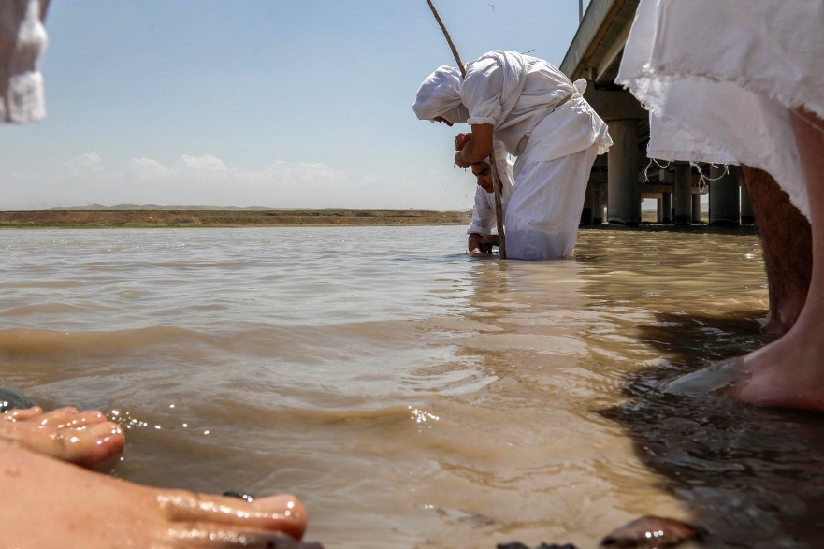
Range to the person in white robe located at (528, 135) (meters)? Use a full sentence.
The person in white robe located at (528, 135) sits 4.82 m from the camera.
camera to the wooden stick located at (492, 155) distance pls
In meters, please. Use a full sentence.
Along the camera's viewing axis, the wooden stick located at (492, 155) is 4.88 m out.
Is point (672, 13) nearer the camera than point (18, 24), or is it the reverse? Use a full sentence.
Comparing point (672, 13) and point (18, 24), the smaller distance from the camera belongs to point (18, 24).
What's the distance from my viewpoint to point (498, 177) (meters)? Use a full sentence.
The z-distance from the camera to point (498, 177) is 5.07 m.
